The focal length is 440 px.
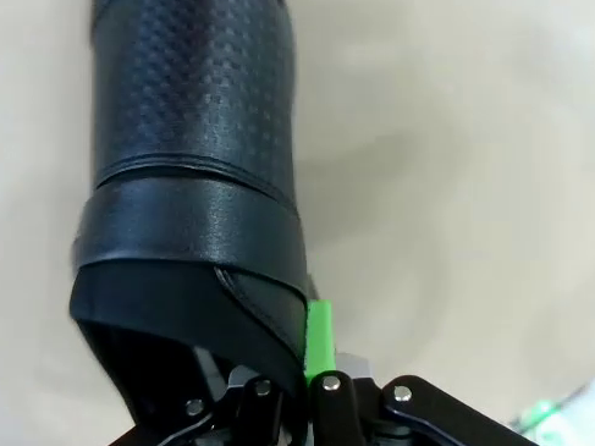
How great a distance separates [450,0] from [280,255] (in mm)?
161

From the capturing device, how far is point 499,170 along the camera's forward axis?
0.229m

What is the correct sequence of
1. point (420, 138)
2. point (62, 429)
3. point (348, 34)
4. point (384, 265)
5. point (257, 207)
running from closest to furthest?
point (257, 207) < point (348, 34) < point (420, 138) < point (384, 265) < point (62, 429)

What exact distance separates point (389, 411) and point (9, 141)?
0.724 ft

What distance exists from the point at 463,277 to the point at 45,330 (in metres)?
0.257

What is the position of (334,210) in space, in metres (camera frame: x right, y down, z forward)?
(0.019, -0.006, 0.229)

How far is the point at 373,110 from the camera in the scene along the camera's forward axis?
0.211m

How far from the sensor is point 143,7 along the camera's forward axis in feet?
0.432

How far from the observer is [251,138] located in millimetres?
128

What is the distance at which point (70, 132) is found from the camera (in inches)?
7.93

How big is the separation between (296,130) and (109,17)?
10.3 cm

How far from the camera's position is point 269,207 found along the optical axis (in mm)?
126

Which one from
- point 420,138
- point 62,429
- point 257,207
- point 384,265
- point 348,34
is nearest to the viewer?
point 257,207

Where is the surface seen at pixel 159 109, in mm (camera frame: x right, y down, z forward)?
(-41, -33, 123)

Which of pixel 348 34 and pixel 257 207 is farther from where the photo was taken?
pixel 348 34

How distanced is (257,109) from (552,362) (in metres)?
0.295

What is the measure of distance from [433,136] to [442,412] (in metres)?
0.159

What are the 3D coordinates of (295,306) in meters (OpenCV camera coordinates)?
(-0.001, 0.024, 0.124)

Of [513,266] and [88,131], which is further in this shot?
[513,266]

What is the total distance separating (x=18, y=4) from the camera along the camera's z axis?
6.86 inches

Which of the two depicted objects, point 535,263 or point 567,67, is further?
point 535,263

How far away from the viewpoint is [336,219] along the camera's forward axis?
23.0cm

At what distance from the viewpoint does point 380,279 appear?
0.807 feet
